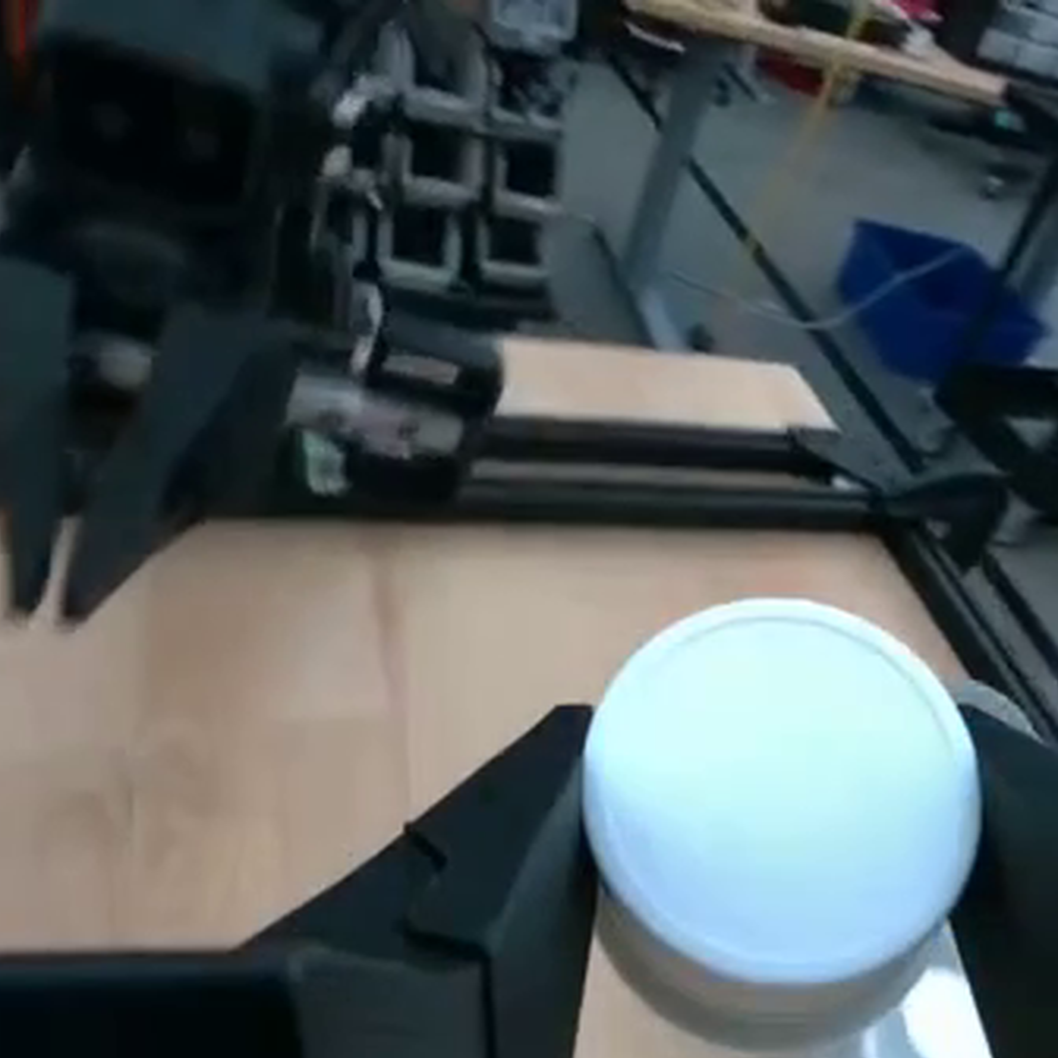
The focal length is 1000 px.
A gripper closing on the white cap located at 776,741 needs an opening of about 3.3 centimeters.
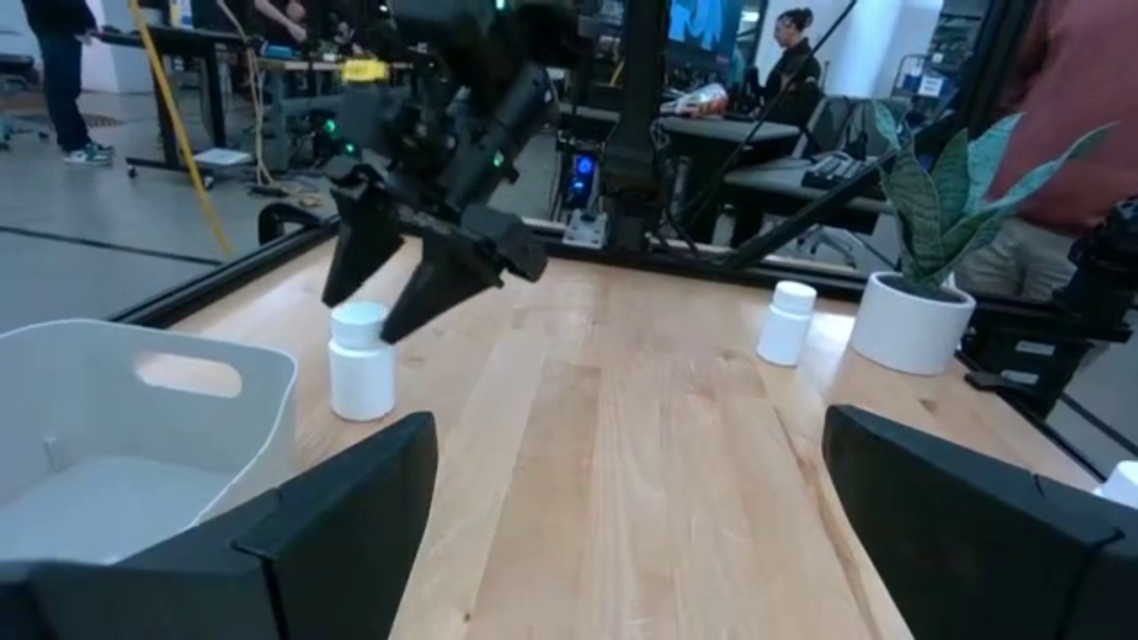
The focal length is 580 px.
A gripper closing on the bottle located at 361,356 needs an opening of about 4.1 centimeters.
